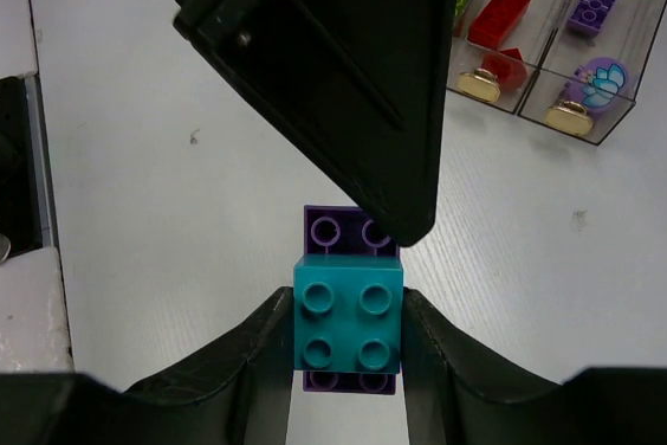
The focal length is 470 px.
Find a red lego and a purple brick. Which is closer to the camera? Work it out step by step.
Red lego: at (505, 10), depth ≈ 44.6 cm
Purple brick: at (318, 381), depth ≈ 14.4 cm
Compare the depths: 14.4 < 44.6
Closer to the camera: purple brick
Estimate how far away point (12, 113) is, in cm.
45.6
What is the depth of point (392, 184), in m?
0.132
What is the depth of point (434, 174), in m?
0.132
